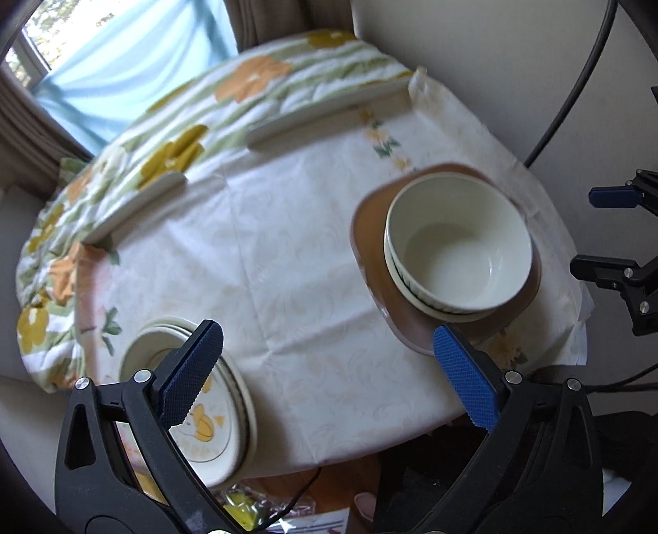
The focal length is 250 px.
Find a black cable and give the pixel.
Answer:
[579, 84]

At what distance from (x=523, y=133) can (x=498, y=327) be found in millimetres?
592

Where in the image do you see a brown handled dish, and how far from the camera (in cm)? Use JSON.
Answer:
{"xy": [370, 230], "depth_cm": 18.2}

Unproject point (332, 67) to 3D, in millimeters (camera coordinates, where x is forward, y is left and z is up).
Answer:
(654, -8, 595)

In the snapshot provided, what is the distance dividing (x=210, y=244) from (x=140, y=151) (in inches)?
29.55

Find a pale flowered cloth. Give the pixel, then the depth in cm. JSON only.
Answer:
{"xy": [288, 247], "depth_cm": 25.4}

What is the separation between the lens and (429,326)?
154mm

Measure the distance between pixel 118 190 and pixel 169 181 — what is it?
0.575m

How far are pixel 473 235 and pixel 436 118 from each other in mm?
179

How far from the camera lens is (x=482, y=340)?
14.1 cm

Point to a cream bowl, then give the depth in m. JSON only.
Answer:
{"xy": [457, 251], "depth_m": 0.184}

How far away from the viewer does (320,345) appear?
21.3cm

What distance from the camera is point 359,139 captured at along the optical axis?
0.967 ft

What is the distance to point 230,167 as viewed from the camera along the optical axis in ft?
0.990

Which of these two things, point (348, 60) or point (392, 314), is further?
point (348, 60)

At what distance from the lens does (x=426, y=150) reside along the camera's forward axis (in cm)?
27.6

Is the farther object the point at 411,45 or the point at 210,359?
the point at 411,45

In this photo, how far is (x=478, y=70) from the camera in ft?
1.487

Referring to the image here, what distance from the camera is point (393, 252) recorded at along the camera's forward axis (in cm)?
15.5

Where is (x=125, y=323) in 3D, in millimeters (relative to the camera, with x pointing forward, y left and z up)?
(247, 276, -95)
